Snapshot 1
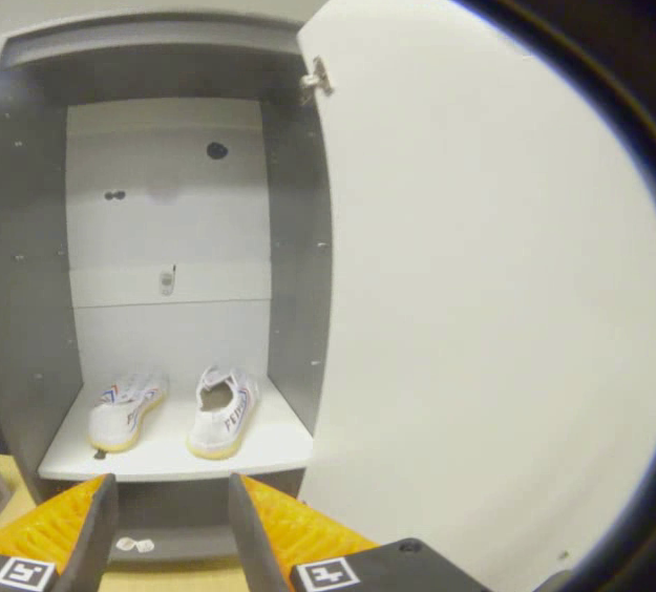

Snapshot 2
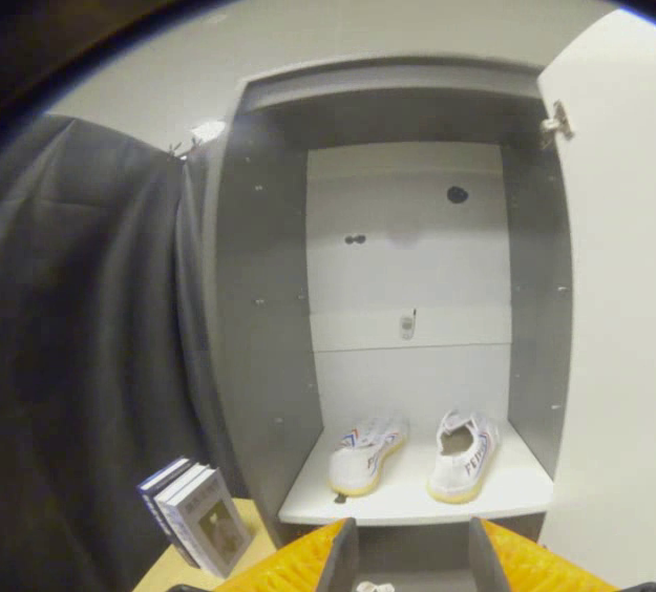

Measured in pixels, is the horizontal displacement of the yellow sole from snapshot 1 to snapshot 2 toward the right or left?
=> right
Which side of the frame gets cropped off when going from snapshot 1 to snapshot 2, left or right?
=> right
